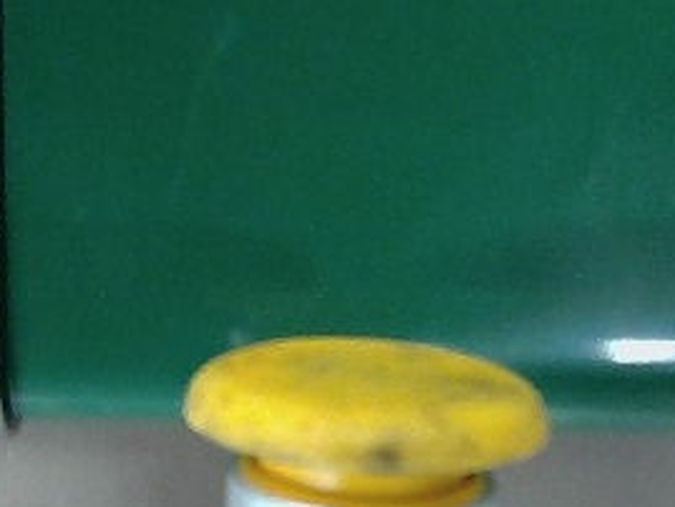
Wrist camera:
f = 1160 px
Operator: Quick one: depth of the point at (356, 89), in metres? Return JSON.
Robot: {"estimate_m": 0.174}
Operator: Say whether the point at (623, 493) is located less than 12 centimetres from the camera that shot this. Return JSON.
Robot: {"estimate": false}
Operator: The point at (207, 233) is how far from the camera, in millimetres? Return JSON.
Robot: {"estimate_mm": 174}
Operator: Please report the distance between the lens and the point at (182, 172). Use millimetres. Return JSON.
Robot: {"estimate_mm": 173}
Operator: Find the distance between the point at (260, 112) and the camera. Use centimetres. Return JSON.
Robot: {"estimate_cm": 17.3}
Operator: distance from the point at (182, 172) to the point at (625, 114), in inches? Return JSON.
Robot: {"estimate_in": 2.6}
